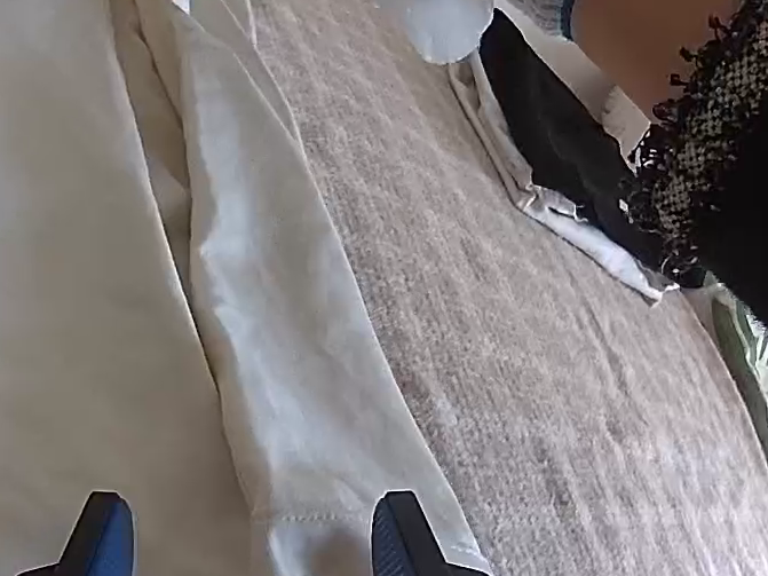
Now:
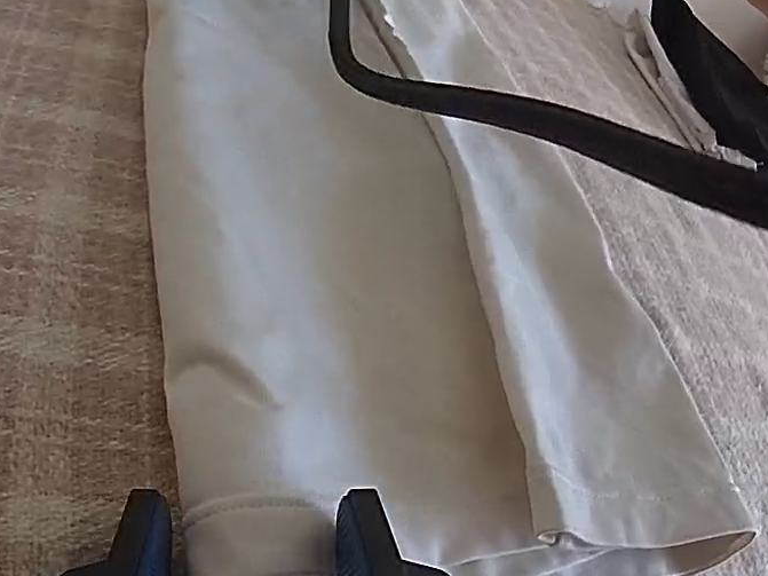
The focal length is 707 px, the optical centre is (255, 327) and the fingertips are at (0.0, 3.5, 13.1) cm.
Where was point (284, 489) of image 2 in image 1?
out of view
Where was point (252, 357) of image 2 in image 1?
out of view
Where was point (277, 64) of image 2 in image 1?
out of view
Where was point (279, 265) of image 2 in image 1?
out of view
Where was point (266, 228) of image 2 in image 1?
out of view
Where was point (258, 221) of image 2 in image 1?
out of view
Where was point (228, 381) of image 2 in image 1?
out of view
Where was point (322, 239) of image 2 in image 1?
out of view
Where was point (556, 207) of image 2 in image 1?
[309, 248]
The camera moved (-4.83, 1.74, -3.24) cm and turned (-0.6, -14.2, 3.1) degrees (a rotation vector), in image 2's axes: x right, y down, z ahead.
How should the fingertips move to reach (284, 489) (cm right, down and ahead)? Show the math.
Same point in image 1: out of view, so can't triangulate
Estimated depth ≈ 13.2 cm
Right of the camera = (x - centre x) * depth / focal length = (284 - 255) * 13.2 / 707 = 0.5 cm
Down from the camera = (y - centre y) * depth / focal length = (489 - 327) * 13.2 / 707 = 3.0 cm
From the fingertips = (right, down, depth) - fingertips = (0.5, 3.0, 13.2) - (0.0, 3.5, 13.1) = (0.5, -0.5, 0.1) cm
Between the fingers? yes
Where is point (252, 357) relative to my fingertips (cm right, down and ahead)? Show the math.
Same point in image 1: out of view, so can't triangulate
Estimated depth ≈ 15.0 cm
Right of the camera = (x - centre x) * depth / focal length = (252 - 255) * 15.0 / 707 = -0.1 cm
Down from the camera = (y - centre y) * depth / focal length = (357 - 327) * 15.0 / 707 = 0.6 cm
From the fingertips = (right, down, depth) - fingertips = (-0.1, 0.6, 15.0) - (0.0, 3.5, 13.1) = (-0.1, -2.9, 1.9) cm
Between the fingers? no
